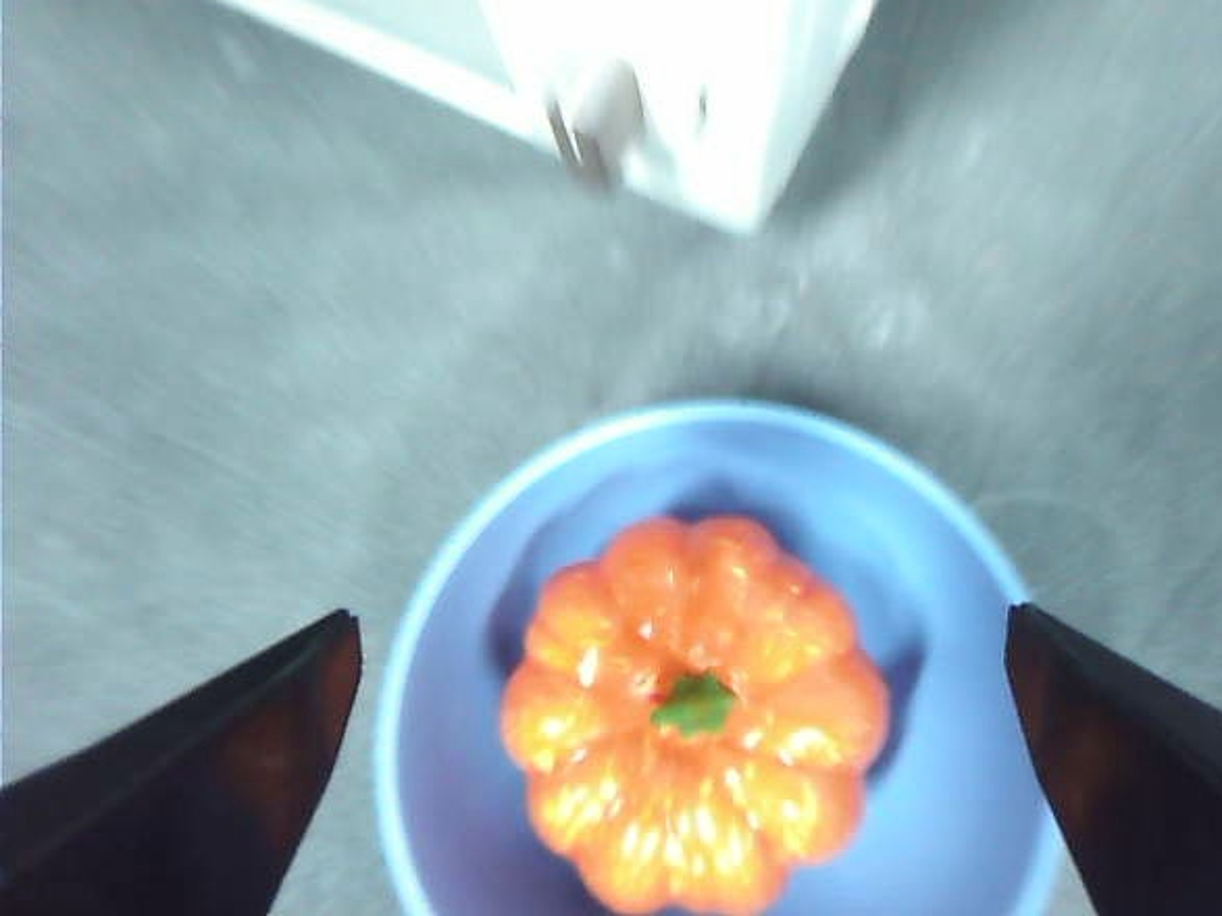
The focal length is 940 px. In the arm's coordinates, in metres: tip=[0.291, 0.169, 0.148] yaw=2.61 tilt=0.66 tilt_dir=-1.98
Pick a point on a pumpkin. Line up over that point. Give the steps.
Pumpkin: at (698, 717)
Spot straight below the gripper: (713, 654)
Gap right in the picture ≈ -0.003 m
Gap up in the picture ≈ -0.012 m
Picture right, in the arm's axes = (cos(yaw), sin(yaw)) = (cos(2.61), sin(2.61)) = (-0.862, 0.507)
Picture up, in the arm's axes = (-sin(yaw), cos(yaw)) = (-0.507, -0.862)
Move = gap right × picture right + gap up × picture up = -0.003 × (-0.862, 0.507) + (-0.012) × (-0.507, -0.862) = (0.009, 0.009) m
Target = tip + move = (0.291, 0.169) + (0.009, 0.009) = (0.300, 0.178) m
Distance to move = √(0.009² + 0.009²) = 0.013 m
Already lined up (within 0.02 m)? 0.013 < 0.02, so yes
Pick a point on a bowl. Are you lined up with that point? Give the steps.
Bowl: at (469, 583)
Spot straight below the gripper: (713, 654)
Gap right in the picture ≈ -0.054 m
Gap up in the picture ≈ 0.015 m
Picture right, in the arm's axes = (cos(yaw), sin(yaw)) = (cos(2.61), sin(2.61)) = (-0.862, 0.507)
Picture up, in the arm's axes = (-sin(yaw), cos(yaw)) = (-0.507, -0.862)
Move = gap right × picture right + gap up × picture up = -0.054 × (-0.862, 0.507) + 0.015 × (-0.507, -0.862) = (0.039, -0.040) m
Target = tip + move = (0.291, 0.169) + (0.039, -0.040) = (0.330, 0.129) m
Distance to move = √(0.039² + (-0.040)²) = 0.056 m
Lined up (within 0.02 m)? 0.056 ≥ 0.02, so no
